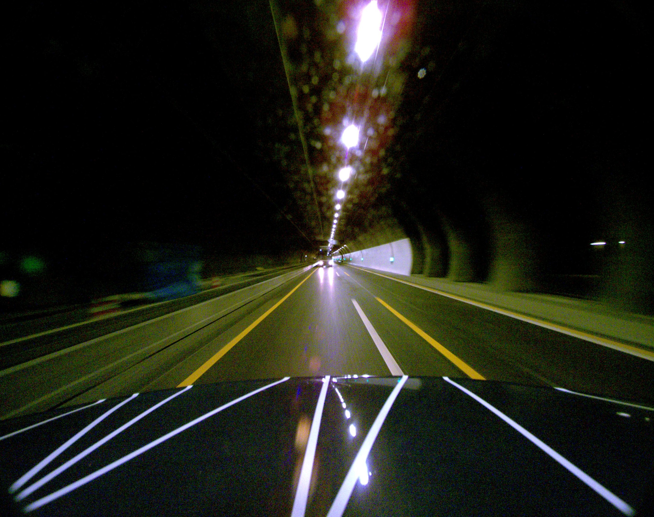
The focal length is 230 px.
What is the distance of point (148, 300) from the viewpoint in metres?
8.29

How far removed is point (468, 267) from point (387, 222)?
372 inches

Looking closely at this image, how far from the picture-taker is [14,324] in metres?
6.36

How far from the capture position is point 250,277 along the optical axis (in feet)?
73.4

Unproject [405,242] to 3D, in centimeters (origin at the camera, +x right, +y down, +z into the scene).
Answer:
(633, -147, 1880)

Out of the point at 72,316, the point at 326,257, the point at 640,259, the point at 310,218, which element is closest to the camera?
the point at 640,259

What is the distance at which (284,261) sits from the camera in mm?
53793

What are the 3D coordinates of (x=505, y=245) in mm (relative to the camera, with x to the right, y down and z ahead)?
(6470, -569, 8366)

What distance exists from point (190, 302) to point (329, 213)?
24902 millimetres

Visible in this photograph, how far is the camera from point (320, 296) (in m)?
10.3

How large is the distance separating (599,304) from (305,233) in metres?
50.3

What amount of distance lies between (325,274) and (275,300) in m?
14.6

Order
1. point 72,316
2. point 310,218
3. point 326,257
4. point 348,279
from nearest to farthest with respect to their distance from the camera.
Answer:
point 72,316, point 348,279, point 310,218, point 326,257

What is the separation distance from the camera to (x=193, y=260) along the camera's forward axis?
11.0 m

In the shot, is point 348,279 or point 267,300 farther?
point 348,279

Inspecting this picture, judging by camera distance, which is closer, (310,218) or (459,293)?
(459,293)

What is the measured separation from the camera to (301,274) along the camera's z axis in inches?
937

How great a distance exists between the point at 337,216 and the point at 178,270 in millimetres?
25057

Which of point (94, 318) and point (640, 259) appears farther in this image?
point (94, 318)

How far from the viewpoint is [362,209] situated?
73.5 feet

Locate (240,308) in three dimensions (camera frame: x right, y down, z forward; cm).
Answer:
(-287, 154, 748)

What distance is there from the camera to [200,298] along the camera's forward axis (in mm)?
10319

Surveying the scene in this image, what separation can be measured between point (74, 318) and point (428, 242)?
16.6 metres
